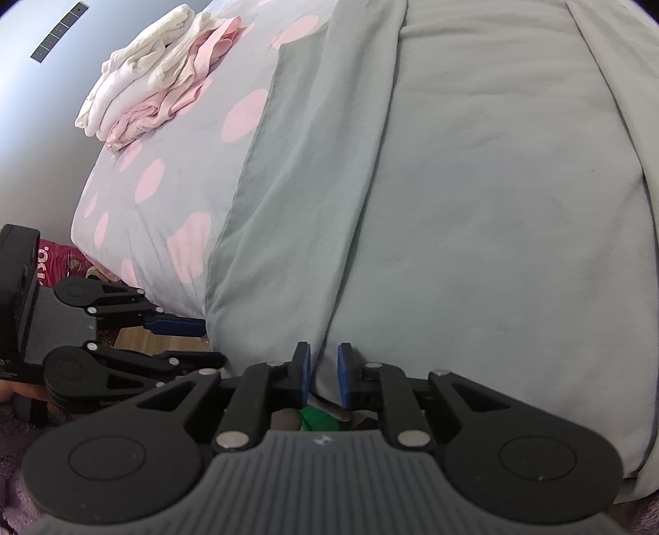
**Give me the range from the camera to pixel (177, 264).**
10.9in

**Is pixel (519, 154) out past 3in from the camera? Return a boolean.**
true

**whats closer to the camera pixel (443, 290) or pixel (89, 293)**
pixel (443, 290)

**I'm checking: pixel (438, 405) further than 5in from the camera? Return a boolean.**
false

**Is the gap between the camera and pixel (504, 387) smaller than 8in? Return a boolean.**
true

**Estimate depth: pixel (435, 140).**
6.7in

